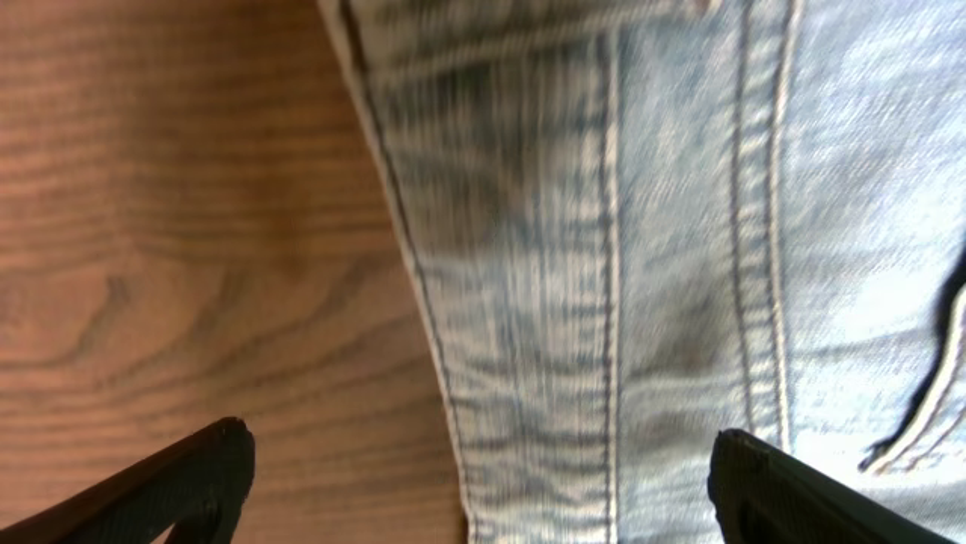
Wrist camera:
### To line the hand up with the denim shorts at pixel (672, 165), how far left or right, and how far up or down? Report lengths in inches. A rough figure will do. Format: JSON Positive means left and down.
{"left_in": -2, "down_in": -2}

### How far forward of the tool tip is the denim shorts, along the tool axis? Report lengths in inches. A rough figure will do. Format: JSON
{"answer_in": 1}

